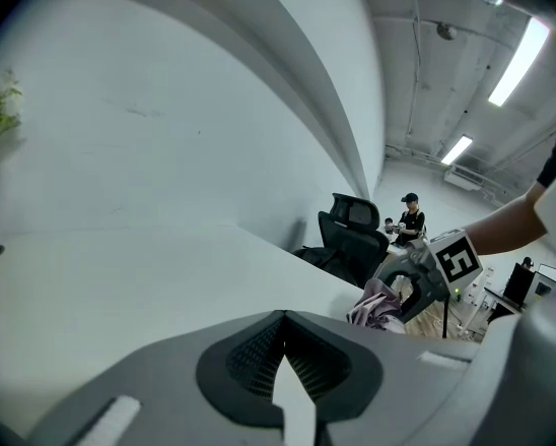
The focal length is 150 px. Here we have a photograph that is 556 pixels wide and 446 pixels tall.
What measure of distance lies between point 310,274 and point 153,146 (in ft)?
1.678

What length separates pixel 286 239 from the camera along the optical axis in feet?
3.179

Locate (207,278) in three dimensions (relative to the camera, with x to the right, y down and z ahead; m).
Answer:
(-0.122, 0.095, 0.241)

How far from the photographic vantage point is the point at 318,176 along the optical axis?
1.042 metres

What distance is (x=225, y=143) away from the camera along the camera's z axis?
0.457 meters

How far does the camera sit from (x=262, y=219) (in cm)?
72.3

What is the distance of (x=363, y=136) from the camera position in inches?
45.11

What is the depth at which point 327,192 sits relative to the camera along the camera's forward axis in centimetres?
127.5

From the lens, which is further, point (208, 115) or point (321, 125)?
point (321, 125)

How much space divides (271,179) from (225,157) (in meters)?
0.253

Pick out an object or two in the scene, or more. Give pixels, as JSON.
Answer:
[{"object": "umbrella", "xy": [375, 308]}]

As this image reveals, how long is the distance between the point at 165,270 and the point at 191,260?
6.0 cm

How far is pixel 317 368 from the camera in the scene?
0.205 ft

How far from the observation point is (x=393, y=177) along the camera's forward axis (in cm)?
362.4

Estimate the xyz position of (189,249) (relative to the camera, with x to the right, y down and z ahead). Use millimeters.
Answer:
(-201, 57, 316)

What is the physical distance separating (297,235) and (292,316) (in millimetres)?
996

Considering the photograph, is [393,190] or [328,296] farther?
[393,190]

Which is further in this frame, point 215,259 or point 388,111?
point 388,111
